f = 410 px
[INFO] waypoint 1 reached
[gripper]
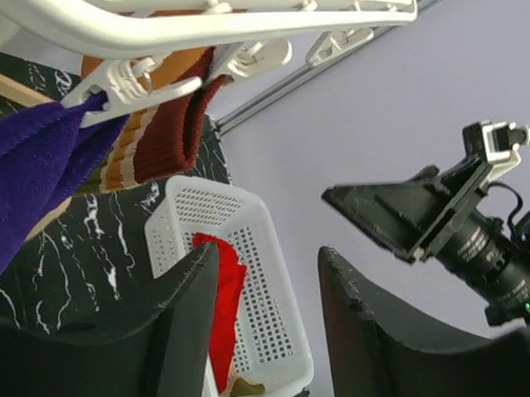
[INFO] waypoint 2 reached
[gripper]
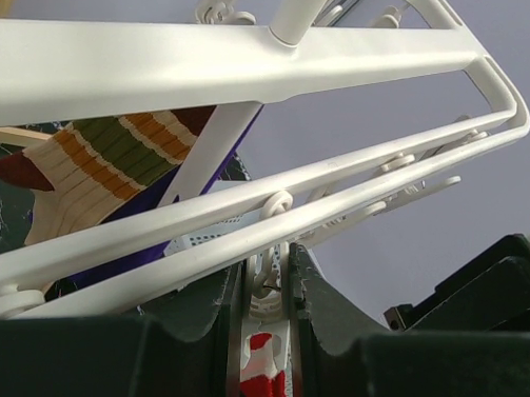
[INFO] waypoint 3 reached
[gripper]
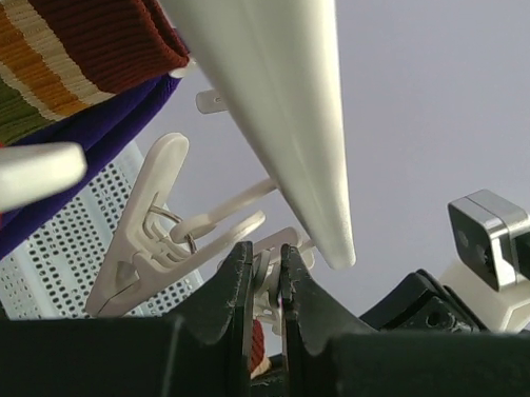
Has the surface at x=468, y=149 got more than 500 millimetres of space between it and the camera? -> Yep.
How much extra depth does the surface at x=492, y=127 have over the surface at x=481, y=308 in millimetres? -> 423
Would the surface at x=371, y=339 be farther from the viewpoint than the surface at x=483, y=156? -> Nope.
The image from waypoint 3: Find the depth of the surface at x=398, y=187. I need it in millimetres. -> 699
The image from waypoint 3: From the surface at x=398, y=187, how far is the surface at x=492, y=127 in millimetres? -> 174
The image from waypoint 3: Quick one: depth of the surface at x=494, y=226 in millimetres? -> 197
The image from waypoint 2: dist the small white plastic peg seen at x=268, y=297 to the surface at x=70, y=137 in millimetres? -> 230
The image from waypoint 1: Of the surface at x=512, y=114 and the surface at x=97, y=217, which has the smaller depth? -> surface at x=97, y=217
